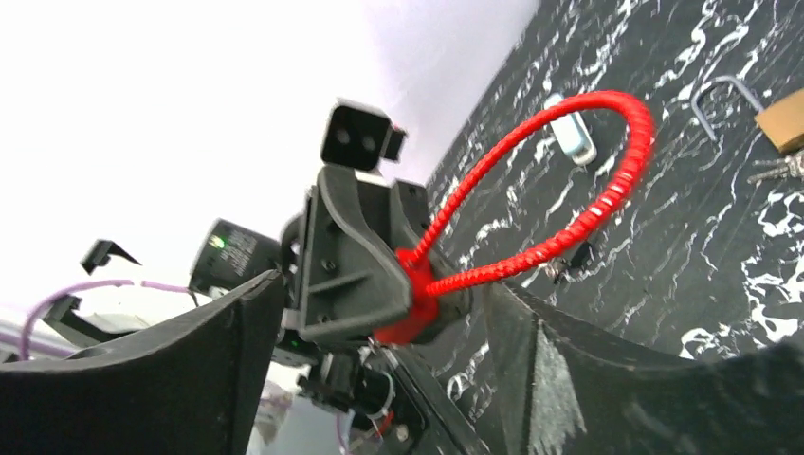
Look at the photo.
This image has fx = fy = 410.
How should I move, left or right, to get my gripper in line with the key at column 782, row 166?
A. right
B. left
A
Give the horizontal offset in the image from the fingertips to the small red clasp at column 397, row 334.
Right by 0.6 cm.
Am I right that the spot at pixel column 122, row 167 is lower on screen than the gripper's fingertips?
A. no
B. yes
A
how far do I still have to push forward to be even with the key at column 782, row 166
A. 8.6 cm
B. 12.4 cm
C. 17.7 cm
C
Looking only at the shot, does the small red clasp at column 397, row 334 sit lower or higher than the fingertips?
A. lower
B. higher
A
